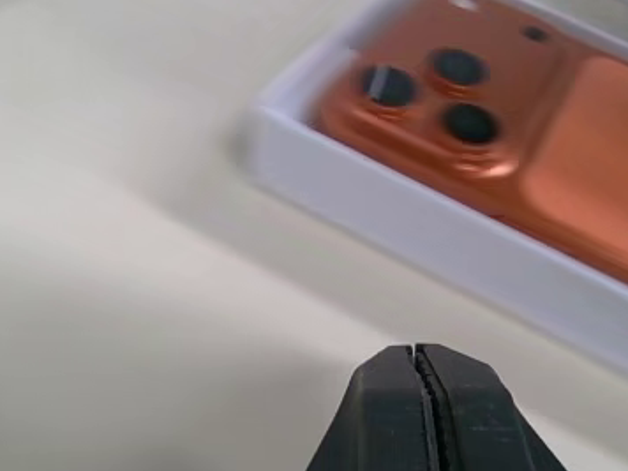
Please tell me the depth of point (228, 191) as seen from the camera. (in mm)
155 millimetres from the camera.
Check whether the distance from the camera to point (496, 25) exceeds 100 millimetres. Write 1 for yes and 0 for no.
1
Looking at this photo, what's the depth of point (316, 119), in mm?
Somewhere near 148 millimetres.
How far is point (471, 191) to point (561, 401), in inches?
Best guess: 1.8 inches.
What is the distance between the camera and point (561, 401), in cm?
It's roughly 13.1 centimetres from the lens.
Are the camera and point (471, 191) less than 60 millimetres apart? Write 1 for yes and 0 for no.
0
